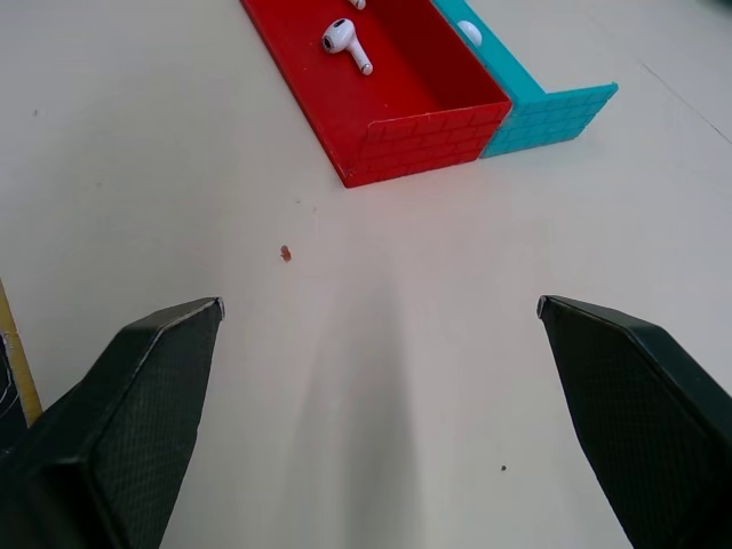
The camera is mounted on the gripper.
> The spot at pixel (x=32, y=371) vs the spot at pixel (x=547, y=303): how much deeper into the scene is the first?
Around 2.8 cm, I think.
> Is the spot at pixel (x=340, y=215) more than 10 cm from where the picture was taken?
yes
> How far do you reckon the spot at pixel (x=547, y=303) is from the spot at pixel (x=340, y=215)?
Somewhere around 10.7 cm.
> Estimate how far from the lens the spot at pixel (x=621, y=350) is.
Estimated at 7.3 cm.
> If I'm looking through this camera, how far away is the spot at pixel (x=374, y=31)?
Roughly 27.0 cm from the viewpoint.
